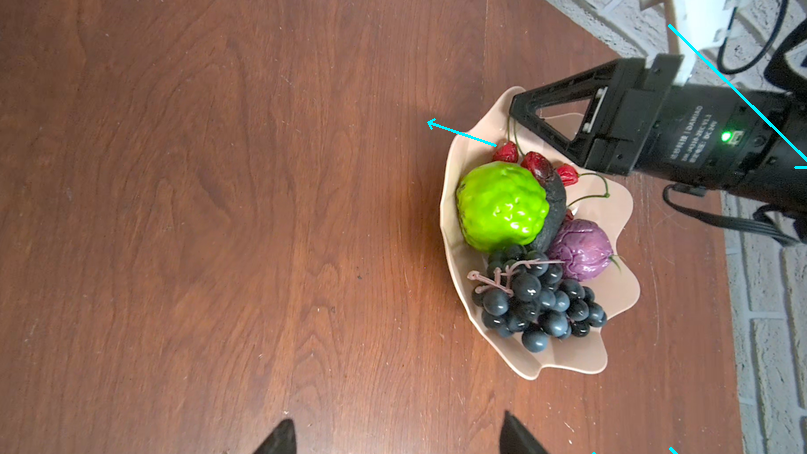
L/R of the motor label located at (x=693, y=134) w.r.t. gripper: right
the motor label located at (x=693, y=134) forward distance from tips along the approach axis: 16.0 cm
